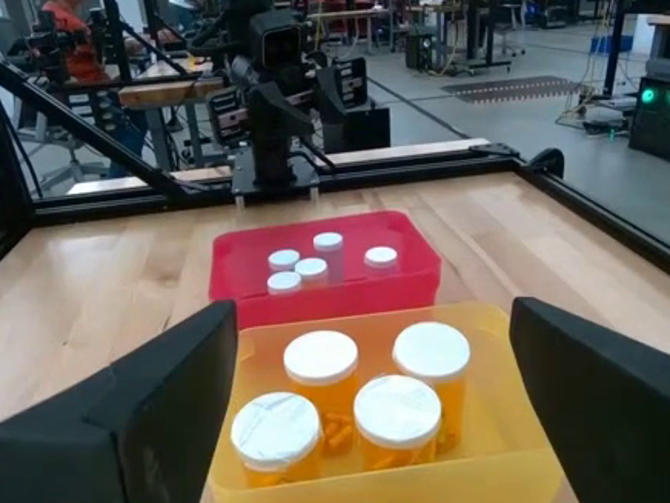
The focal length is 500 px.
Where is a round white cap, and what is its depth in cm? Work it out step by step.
Pixel: (323, 351)
Opposite edges: (283, 358), (357, 358)
Apparent size = 357 - 283 = 74 px
True size ≈ 4.5 cm
Distance from the camera = focal length * true size / apparent size = 500 * 4.5 / 74 = 30.4 cm
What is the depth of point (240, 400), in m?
0.330
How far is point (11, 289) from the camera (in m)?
0.536
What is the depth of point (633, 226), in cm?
54.5
